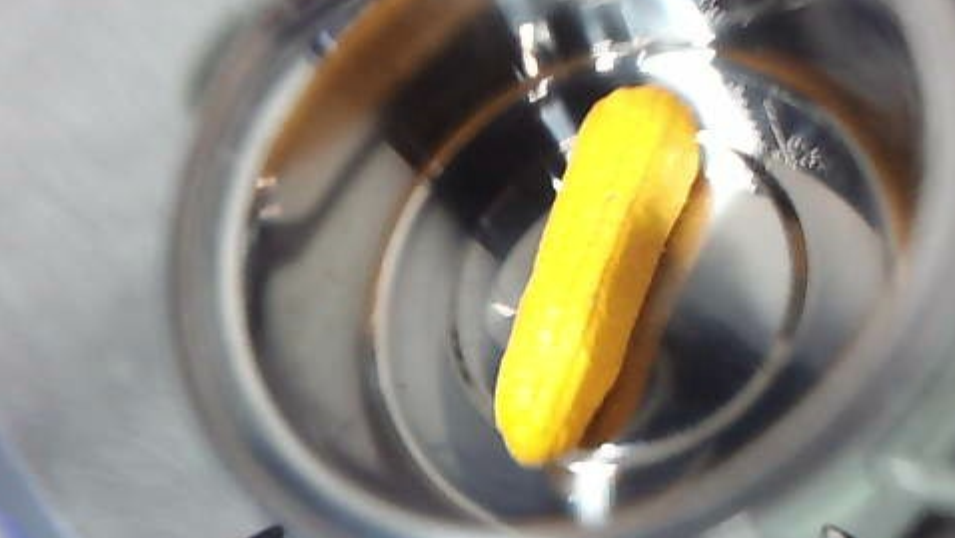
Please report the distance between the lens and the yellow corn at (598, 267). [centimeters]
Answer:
About 28.9 centimeters.
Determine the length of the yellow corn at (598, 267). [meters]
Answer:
I'd put the yellow corn at (598, 267) at 0.137 meters.
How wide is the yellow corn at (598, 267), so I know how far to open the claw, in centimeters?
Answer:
roughly 4.1 centimeters
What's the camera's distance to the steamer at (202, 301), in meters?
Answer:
Around 0.262 meters.
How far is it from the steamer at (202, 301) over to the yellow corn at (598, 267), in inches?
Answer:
It comes to 4.7 inches.
